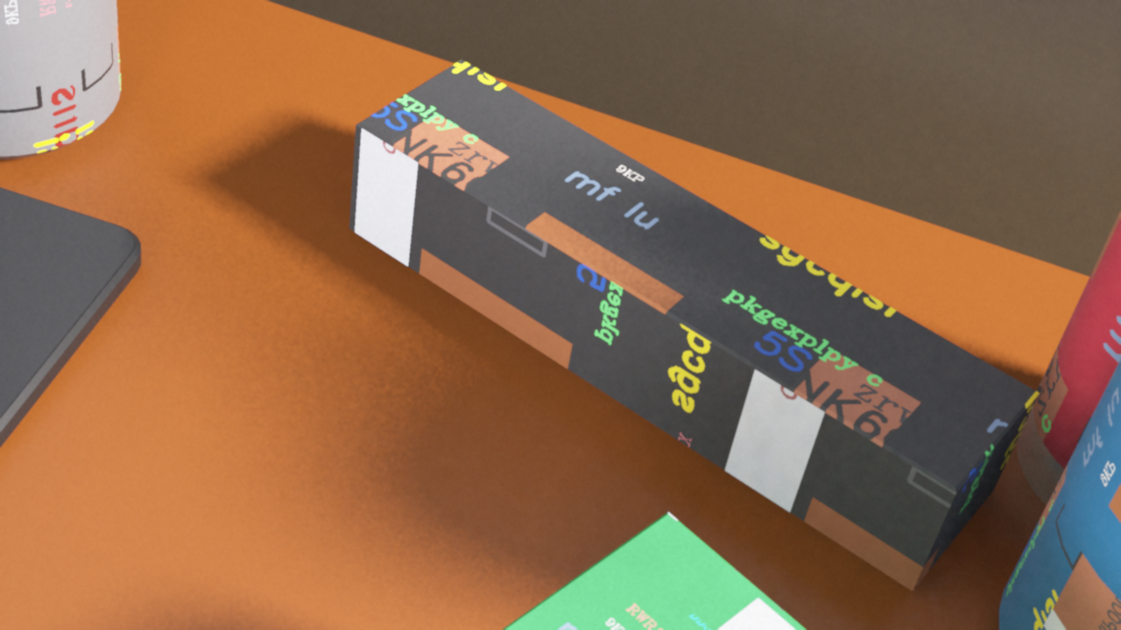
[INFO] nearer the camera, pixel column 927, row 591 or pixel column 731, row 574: Pixel column 731, row 574.
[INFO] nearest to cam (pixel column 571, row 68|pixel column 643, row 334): Pixel column 643, row 334.
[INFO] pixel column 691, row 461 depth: 47cm.
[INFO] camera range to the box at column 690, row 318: 45cm.
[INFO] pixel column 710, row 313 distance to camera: 45cm.
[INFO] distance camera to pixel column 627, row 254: 46cm.
